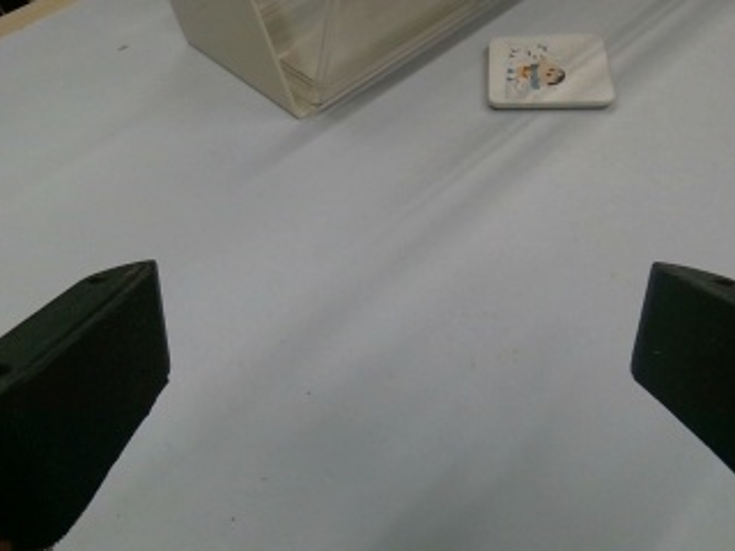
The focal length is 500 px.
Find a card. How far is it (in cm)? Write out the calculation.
Position in the image: (547, 70)
Endpoints: (490, 71), (607, 71)
Span in pixels = 607 - 490 = 117 px
True span ≈ 5.7 cm
Distance from the camera = focal length · true span / span in pixels = 500 · 5.7 / 117 = 24.4 cm
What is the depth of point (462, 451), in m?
0.157
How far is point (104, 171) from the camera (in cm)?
26.0
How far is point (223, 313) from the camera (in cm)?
19.8
